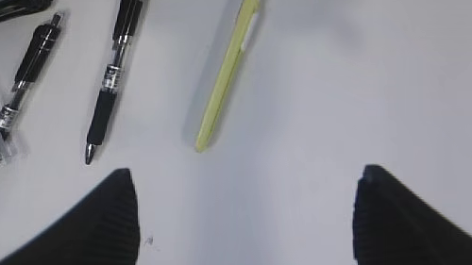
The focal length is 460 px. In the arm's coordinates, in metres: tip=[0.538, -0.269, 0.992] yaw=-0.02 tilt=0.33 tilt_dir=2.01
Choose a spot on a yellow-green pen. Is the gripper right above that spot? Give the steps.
Yellow-green pen: at (229, 75)
Going straight down, the gripper lands at: (281, 81)
Error right in the picture ≈ -0.034 m
Error up in the picture ≈ 0.004 m
Picture right, in the arm's axes = (cos(yaw), sin(yaw)) = (cos(-0.02), sin(-0.02)) = (1.000, -0.020)
Picture up, in the arm's axes = (-sin(yaw), cos(yaw)) = (0.020, 1.000)
Move = error right × picture right + error up × picture up = -0.034 × (1.000, -0.020) + 0.004 × (0.020, 1.000) = (-0.034, 0.005) m
New position = tip + move = (0.538, -0.269) + (-0.034, 0.005) = (0.504, -0.264) m
Distance to move = √((-0.034)² + 0.005²) = 0.034 m
Lined up (within 0.02 m)? 0.034 ≥ 0.02, so no
